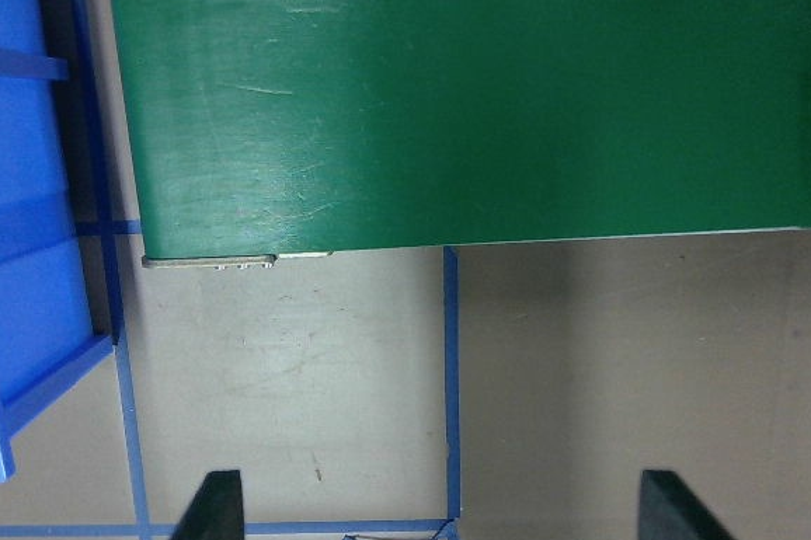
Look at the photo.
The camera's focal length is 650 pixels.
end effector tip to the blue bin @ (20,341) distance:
317 mm
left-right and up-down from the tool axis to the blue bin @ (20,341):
left by 233 mm, down by 21 mm
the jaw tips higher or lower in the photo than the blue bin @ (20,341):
lower
